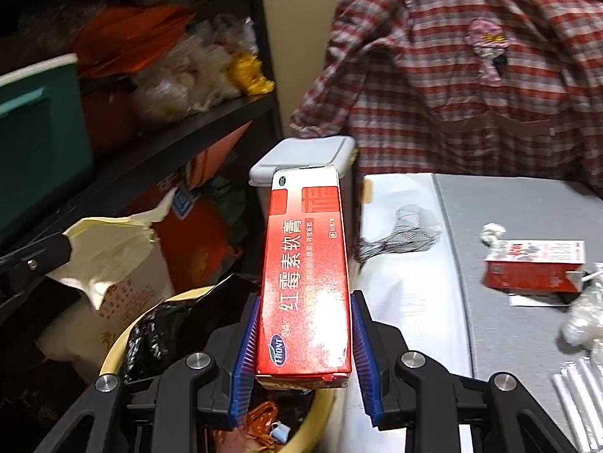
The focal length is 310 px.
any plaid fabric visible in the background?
Yes, there's red plaid fabric at the top of the photo.

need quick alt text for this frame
A black gripper with blue pads holds a red and white box with Chinese text above a lined bin, beside a grey and white tabletop.

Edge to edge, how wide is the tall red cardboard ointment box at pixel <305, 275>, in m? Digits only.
0.03

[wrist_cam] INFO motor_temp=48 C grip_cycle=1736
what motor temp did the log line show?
The log line shows a motor temp of 48 C.

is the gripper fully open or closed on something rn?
It's closed on something, with an item held between its two jaws.

